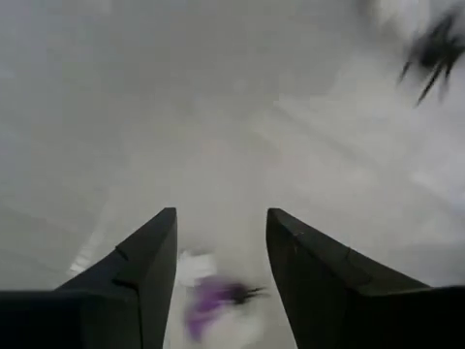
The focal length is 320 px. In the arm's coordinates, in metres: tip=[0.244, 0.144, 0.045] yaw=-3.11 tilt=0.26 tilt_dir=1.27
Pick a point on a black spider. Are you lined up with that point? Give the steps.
Black spider: at (439, 44)
Where the gripper would land: (232, 157)
Gap right in the picture ~ 0.074 m
Gap up in the picture ~ 0.051 m
Picture right, in the arm's axes = (cos(yaw), sin(yaw)) = (cos(-3.11), sin(-3.11)) = (-1.000, -0.032)
Picture up, in the arm's axes = (-sin(yaw), cos(yaw)) = (0.032, -1.000)
Move = gap right * picture right + gap up * picture up = 0.074 * (-1.000, -0.032) + 0.051 * (0.032, -1.000) = (-0.072, -0.053) m
Goal = tip + move = (0.244, 0.144) + (-0.072, -0.053) = (0.172, 0.091) m
Distance to move = sqrt((-0.072)**2 + (-0.053)**2) = 0.089 m
Lined up (within 0.02 m)? 0.089 >= 0.02, so no
